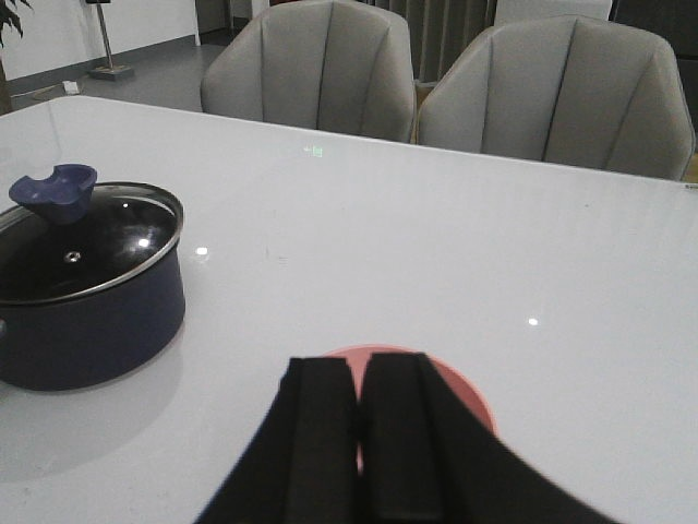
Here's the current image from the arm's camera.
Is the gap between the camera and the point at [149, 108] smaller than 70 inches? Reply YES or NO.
YES
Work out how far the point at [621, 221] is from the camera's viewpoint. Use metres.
0.667 metres
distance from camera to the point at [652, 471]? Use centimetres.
36.2 centimetres
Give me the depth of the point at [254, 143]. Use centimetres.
88.1 centimetres
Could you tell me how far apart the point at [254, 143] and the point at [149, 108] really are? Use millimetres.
288 millimetres
